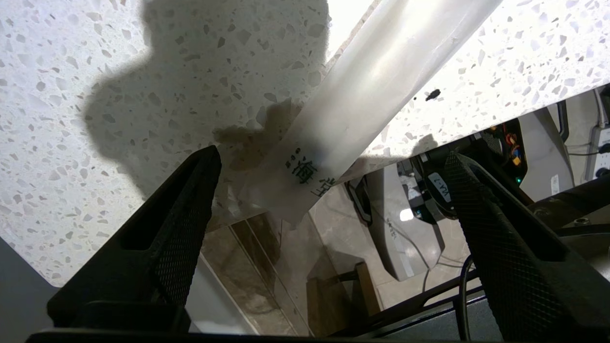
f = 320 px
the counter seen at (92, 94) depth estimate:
12.6 centimeters.
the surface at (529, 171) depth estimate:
81.6 centimeters.
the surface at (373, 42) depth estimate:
11.5 centimeters.
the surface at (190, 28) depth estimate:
11.8 centimeters.
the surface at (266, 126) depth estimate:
13.5 centimeters.
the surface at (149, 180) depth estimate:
14.4 centimeters.
